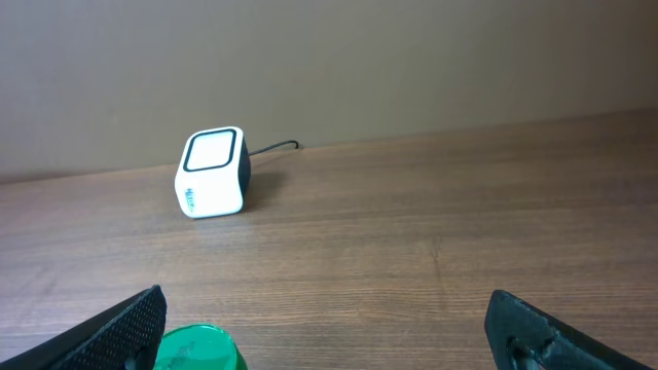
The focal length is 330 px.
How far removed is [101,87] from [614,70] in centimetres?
87.3

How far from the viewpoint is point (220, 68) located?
57.1 cm

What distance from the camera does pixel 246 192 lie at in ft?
1.676

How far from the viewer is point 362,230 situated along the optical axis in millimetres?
390

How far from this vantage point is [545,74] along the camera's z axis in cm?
53.8

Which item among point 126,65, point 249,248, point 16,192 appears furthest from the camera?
point 16,192

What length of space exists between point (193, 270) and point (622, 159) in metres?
0.558

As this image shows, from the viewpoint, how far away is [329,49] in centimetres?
54.4

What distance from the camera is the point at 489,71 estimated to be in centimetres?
54.2

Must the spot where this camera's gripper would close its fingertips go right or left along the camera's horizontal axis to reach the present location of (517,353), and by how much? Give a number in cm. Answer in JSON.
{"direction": "right", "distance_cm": 4.7}

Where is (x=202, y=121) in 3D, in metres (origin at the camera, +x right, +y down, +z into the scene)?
(-0.231, -0.116, 0.621)

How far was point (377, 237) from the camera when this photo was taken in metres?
0.375

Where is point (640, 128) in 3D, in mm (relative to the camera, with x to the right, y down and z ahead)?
(472, -83, 496)

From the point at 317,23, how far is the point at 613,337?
1.688ft

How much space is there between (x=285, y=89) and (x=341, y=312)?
0.408 m

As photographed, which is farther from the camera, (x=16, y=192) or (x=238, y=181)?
(x=16, y=192)

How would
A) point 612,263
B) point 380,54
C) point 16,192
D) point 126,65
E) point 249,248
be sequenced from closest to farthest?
point 612,263
point 249,248
point 380,54
point 126,65
point 16,192

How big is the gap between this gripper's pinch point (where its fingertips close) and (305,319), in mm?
219

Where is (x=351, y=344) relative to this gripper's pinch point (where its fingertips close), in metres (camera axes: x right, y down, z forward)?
(0.021, 0.095, 0.173)

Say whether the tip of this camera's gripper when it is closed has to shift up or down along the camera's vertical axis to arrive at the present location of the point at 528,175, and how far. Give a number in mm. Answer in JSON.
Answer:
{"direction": "up", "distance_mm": 46}

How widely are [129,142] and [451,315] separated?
2.129 feet

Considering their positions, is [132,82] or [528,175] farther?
[132,82]

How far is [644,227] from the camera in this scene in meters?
0.327

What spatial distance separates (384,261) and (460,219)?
0.110 metres

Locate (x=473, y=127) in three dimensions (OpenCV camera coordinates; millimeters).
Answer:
(262, -99, 590)

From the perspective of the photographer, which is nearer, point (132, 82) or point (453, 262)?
point (453, 262)

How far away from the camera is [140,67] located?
580 mm
